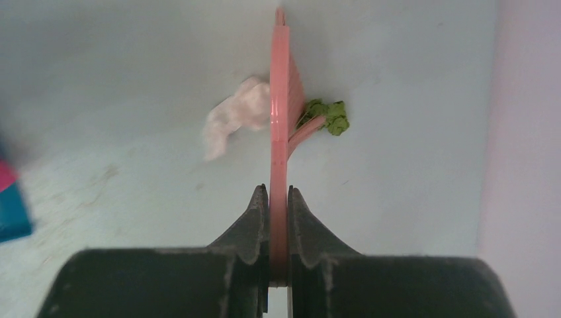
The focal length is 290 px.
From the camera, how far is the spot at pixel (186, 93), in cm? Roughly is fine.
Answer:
about 22 cm
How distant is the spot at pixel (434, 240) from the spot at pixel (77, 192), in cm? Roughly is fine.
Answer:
about 48 cm
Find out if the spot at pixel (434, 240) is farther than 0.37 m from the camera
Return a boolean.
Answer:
true
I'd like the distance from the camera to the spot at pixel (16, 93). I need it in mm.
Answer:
about 180 mm
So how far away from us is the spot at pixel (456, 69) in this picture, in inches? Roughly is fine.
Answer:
about 13 in
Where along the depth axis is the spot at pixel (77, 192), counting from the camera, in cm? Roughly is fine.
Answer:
about 22 cm
